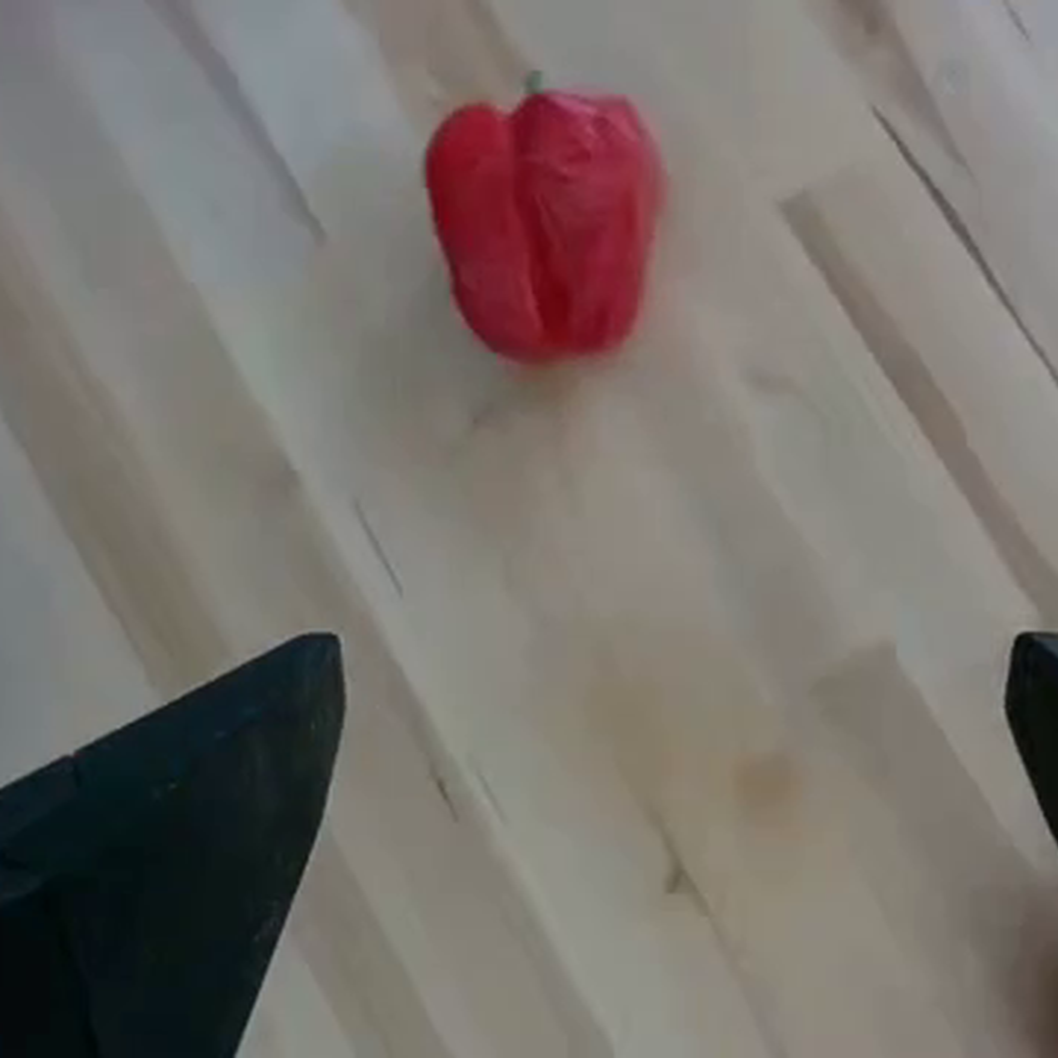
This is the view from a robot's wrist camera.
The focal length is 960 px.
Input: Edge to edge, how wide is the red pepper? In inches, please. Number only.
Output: 2.5
